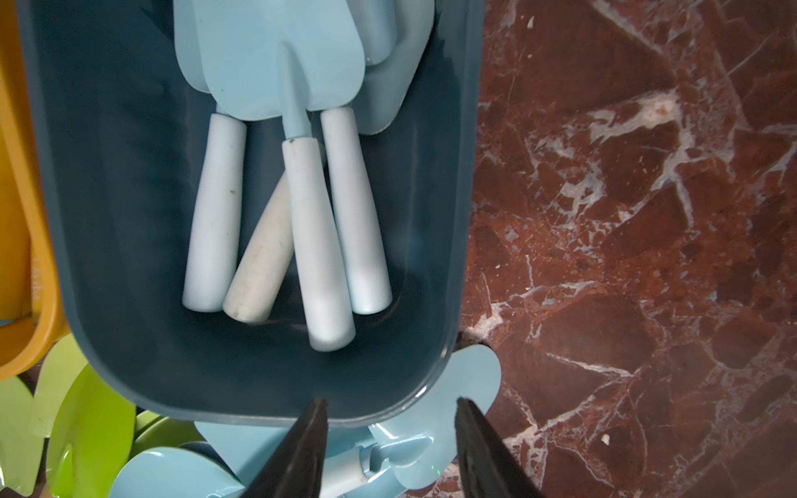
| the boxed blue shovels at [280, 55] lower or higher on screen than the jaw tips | higher |
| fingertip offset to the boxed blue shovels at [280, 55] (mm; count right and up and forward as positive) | (-51, 105, 86) |
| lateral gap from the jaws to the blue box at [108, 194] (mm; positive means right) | -134 |
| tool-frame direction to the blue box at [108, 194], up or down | up |
